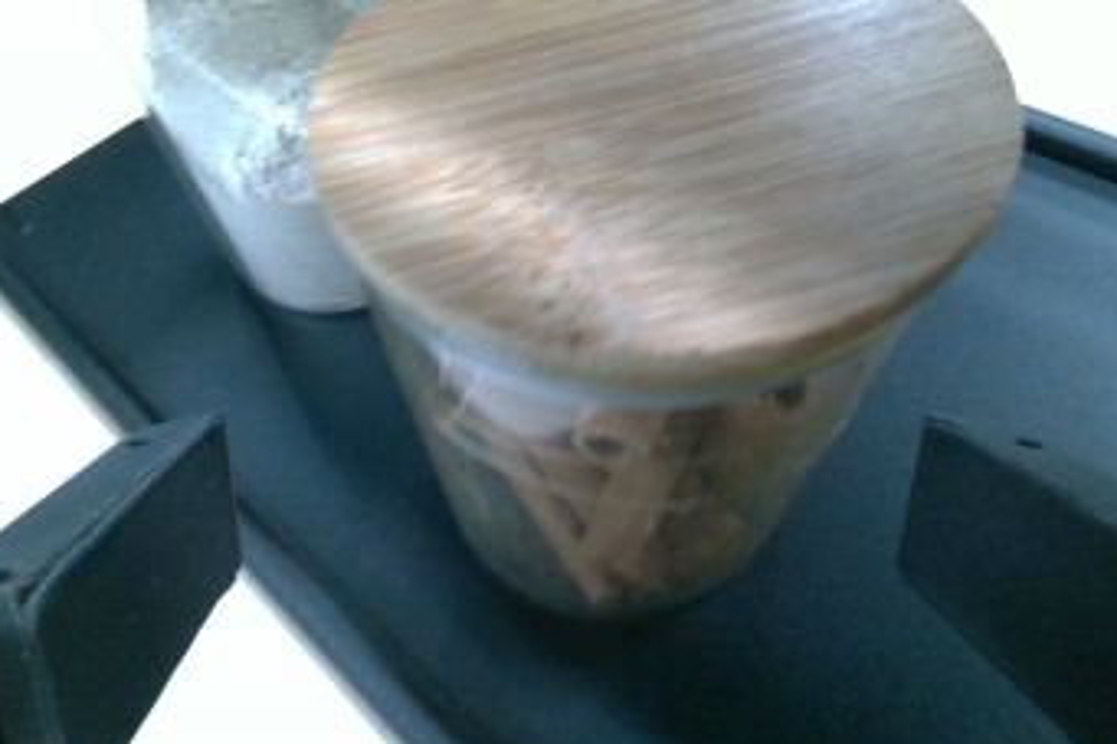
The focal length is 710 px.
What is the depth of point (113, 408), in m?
0.153
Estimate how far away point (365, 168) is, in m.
0.067
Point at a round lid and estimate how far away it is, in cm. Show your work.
Location: (656, 188)
Edges: (322, 195), (1003, 195)
Size in the image = 1003 - 322 = 681 px
True size: about 5.9 cm
Depth = focal length * true size / size in the image = 710 * 5.9 / 681 = 6.2 cm
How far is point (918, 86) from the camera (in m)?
0.066
